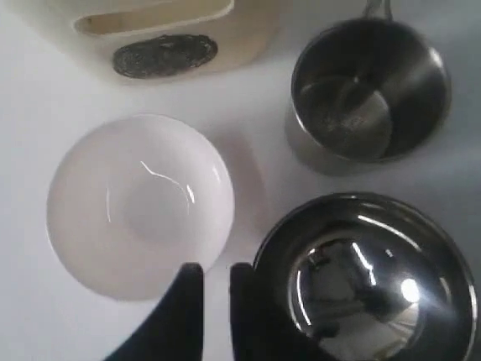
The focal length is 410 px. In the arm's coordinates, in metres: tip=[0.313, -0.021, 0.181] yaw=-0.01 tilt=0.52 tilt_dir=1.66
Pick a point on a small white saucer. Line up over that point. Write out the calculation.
Small white saucer: pixel (142, 201)
Where the gripper would land: (226, 266)
Gap right in the picture ≈ -0.061 m
Gap up in the picture ≈ 0.047 m
Picture right, in the arm's axes = (cos(yaw), sin(yaw)) = (cos(-0.01), sin(-0.01)) = (1.000, -0.010)
Picture up, in the arm's axes = (-sin(yaw), cos(yaw)) = (0.010, 1.000)
Move = gap right × picture right + gap up × picture up = -0.061 × (1.000, -0.010) + 0.047 × (0.010, 1.000) = (-0.061, 0.048) m
Target = tip + move = (0.313, -0.021) + (-0.061, 0.048) = (0.252, 0.027) m
Length of the move = √((-0.061)² + 0.048²) = 0.078 m
Lined up already (within 0.02 m)? 0.078 ≥ 0.02, so no
